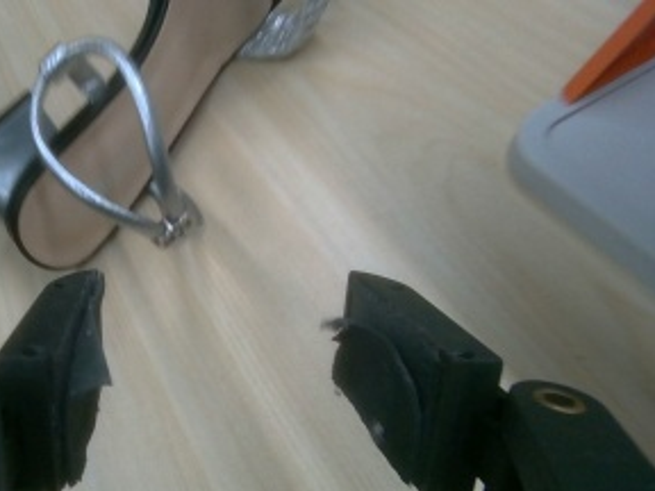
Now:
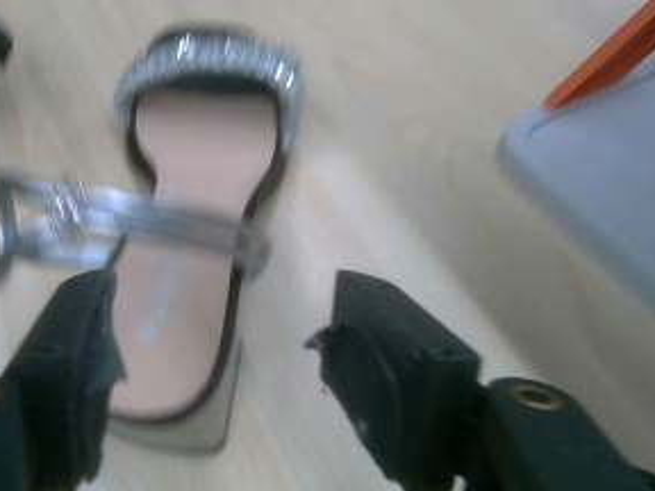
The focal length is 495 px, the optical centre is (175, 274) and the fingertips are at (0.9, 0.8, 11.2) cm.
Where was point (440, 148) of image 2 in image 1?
[437, 163]
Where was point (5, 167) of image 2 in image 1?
out of view
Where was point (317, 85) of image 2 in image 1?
[286, 95]
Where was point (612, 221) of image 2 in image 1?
[647, 234]
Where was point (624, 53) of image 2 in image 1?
out of view
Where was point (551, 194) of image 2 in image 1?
[582, 209]
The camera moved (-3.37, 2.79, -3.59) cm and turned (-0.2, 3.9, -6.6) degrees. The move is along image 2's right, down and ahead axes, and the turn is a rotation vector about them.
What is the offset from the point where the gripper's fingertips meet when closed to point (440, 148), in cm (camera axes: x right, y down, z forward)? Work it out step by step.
In image 1: (437, 163)
Lens distortion: small
With the camera's turn undone = (437, 163) rotated by (0.2, -3.9, 6.6) degrees = (406, 193)
Shift in y = 193 - 148 = 45 px
Pixels from centre = 193 - 274 = -81 px
Depth = (focal length * move down - pixels from centre * move ahead) / shift = (495 * 2.79 - (-81) * (-3.59)) / 45 = (1381.05 - 290.79) / 45 = 1090.26 / 45 = 24.2 cm
Right of the camera = (x - centre x) * depth / focal length = (440 - 175) * 24.2 / 495 = 13.0 cm
Down from the camera = (y - centre y) * depth / focal length = (148 - 274) * 24.2 / 495 = -6.2 cm
Offset = (right, down, depth) - fingertips = (13.0, -6.2, 24.2) - (0.9, 0.8, 11.2) = (12.1, -7.0, 13.0) cm
Between the fingers? no
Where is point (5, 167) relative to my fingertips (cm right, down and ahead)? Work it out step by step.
In image 1: out of view, so can't triangulate
Estimated depth ≈ 28.4 cm
Right of the camera = (x - centre x) * depth / focal length = (5 - 175) * 28.4 / 495 = -9.8 cm
Down from the camera = (y - centre y) * depth / focal length = (167 - 274) * 28.4 / 495 = -6.1 cm
Offset = (right, down, depth) - fingertips = (-9.8, -6.1, 28.4) - (0.9, 0.8, 11.2) = (-10.7, -6.9, 17.2) cm
Between the fingers? no
